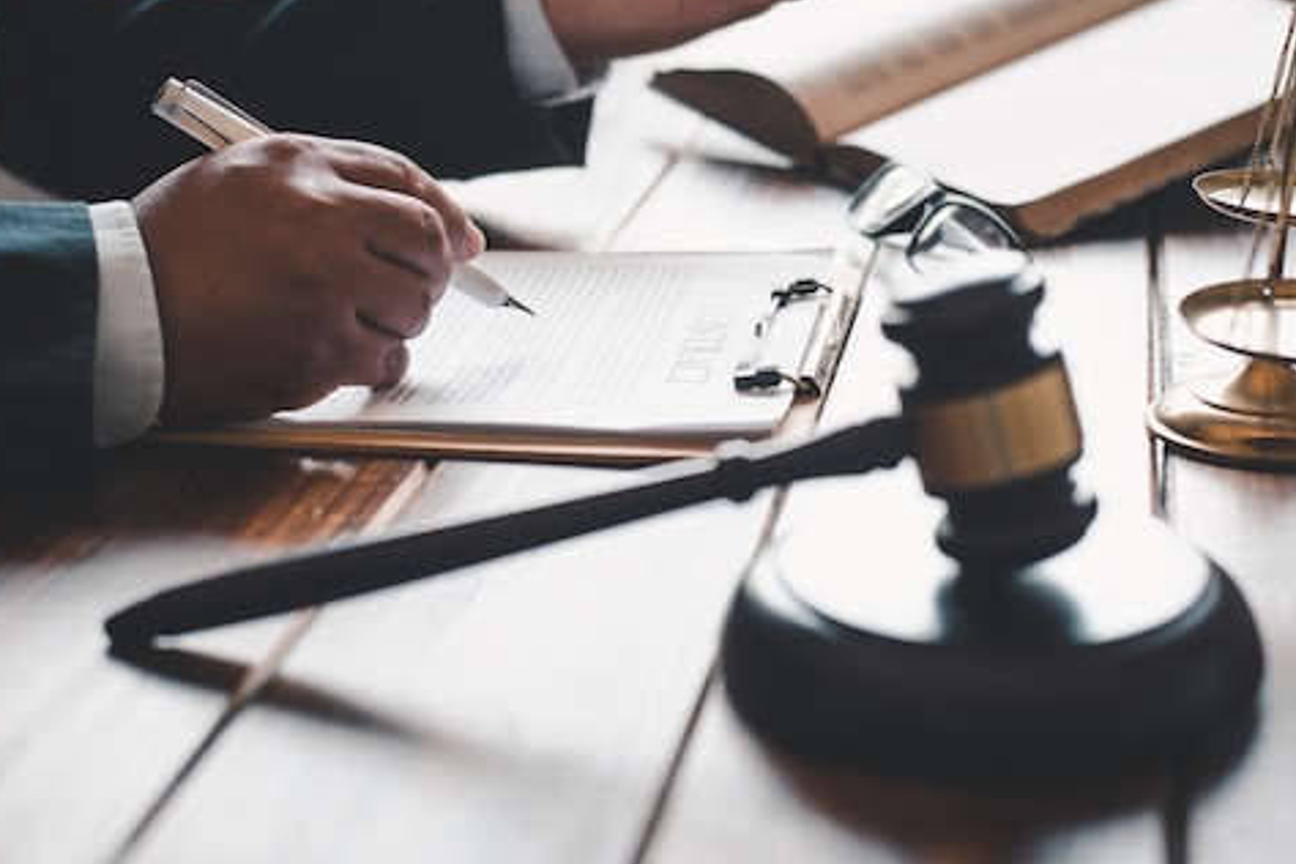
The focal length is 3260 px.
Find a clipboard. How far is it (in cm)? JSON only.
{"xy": [594, 365], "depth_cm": 117.1}
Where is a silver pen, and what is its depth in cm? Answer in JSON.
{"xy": [241, 127], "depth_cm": 121.4}
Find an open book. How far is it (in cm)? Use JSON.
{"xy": [1021, 64], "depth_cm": 154.3}
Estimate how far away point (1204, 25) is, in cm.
156.7
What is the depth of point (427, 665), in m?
0.95
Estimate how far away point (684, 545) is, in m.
1.02
